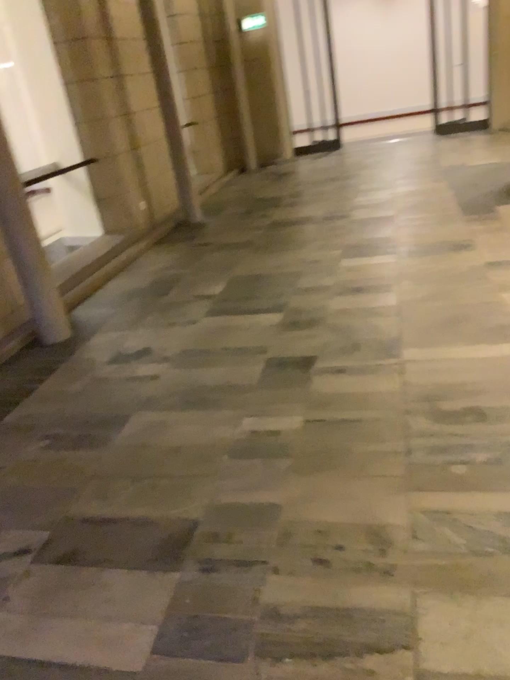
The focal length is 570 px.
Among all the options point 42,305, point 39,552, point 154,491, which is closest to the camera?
point 39,552

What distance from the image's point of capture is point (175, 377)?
3234mm

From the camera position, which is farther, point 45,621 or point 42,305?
point 42,305

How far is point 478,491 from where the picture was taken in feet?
6.75

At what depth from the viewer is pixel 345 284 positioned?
4.20m

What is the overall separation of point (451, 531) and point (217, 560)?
0.79 meters

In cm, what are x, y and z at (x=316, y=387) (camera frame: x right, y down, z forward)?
(32, 28, 289)

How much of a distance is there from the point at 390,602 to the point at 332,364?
1545 mm

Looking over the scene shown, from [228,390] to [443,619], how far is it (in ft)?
5.34

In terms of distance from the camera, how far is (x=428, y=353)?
3039 mm

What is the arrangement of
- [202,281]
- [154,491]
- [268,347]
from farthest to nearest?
[202,281]
[268,347]
[154,491]

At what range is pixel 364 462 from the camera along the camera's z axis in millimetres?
2301

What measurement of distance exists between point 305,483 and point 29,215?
2.74 metres

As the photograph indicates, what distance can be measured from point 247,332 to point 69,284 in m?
2.01

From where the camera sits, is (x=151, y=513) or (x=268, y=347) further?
(x=268, y=347)

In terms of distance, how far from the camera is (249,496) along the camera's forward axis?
7.30 feet

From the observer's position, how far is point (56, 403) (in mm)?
3168

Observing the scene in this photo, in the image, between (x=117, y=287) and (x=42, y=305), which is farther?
(x=117, y=287)

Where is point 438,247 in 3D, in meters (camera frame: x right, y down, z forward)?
(1.50, -0.70, 4.62)

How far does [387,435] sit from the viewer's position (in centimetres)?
244

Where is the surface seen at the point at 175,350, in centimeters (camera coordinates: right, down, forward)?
(-49, 11, 357)

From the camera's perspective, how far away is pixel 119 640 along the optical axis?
172cm

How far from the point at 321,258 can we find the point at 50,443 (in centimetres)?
285
